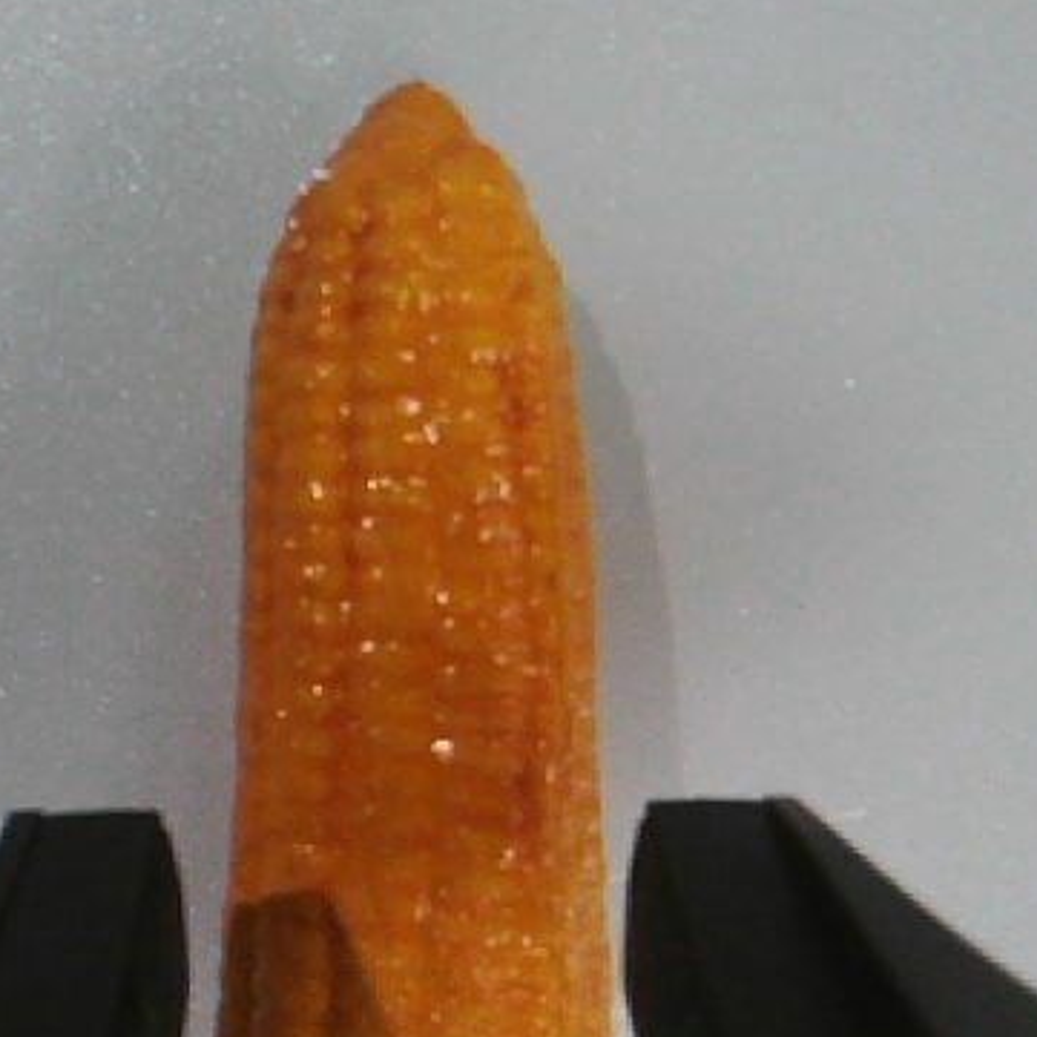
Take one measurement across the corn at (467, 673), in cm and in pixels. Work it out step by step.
Actual size: about 3.7 cm
Opposite edges: (246, 661), (593, 681)
Size in pixels = sqrt((593 - 246)^2 + (681 - 661)^2) = 348 px
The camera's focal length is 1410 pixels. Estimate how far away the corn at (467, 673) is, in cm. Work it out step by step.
Depth = focal length * actual size / size in pixels = 1410 * 3.7 / 348 = 15.0 cm
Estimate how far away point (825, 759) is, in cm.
18.0
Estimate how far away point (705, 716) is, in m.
0.181
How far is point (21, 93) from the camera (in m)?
0.185
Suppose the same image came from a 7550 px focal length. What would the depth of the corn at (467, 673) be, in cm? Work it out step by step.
Depth = focal length * actual size / size in pixels = 7550 * 3.7 / 348 = 80.3 cm
